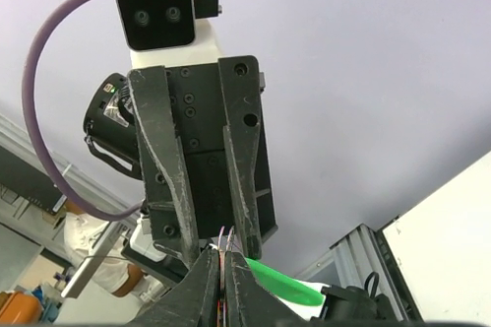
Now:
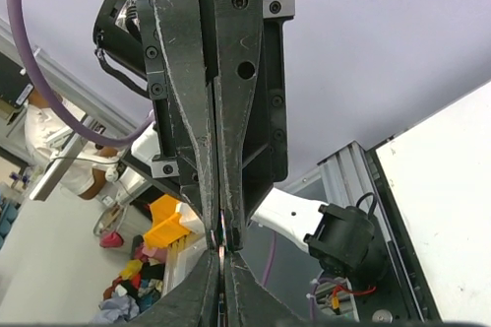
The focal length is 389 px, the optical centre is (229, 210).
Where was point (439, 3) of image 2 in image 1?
[414, 97]
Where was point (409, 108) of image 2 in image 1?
[409, 189]
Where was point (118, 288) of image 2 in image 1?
out of view
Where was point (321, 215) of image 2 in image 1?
[324, 296]
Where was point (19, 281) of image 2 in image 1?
out of view
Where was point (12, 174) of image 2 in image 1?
[56, 275]
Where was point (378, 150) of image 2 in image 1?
[385, 230]
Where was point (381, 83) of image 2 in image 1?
[376, 168]
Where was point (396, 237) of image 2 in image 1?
[408, 317]
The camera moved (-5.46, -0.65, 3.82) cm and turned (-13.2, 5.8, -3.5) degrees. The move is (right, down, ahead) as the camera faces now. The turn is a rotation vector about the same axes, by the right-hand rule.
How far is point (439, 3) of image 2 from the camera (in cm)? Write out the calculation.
Match in image 1: (414, 97)
Lens distortion: small
Without the rotation = (414, 97) rotated by (13.2, -5.8, 3.5) degrees = (392, 10)
Parallax in x = 392 − 439 = -47 px
Pixels from centre = 392 − 229 = 163 px
Depth = (focal length × move right − pixels from centre × move ahead) ÷ parallax = (389 × (-5.46) − 163 × 3.82) ÷ (-47) = (-2123.94 − 622.66) ÷ (-47) = -2746.6 ÷ (-47) = 58.4 cm
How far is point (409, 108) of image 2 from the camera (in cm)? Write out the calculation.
Match in image 1: (409, 189)
Lens distortion: small
Without the rotation = (409, 189) rotated by (13.2, -5.8, 3.5) degrees = (372, 109)
Parallax in x = 372 − 409 = -37 px
Pixels from centre = 372 − 229 = 143 px
Depth = (focal length × move right − pixels from centre × move ahead) ÷ parallax = (389 × (-5.46) − 143 × 3.82) ÷ (-37) = (-2123.94 − 546.26) ÷ (-37) = -2670.2 ÷ (-37) = 72.2 cm
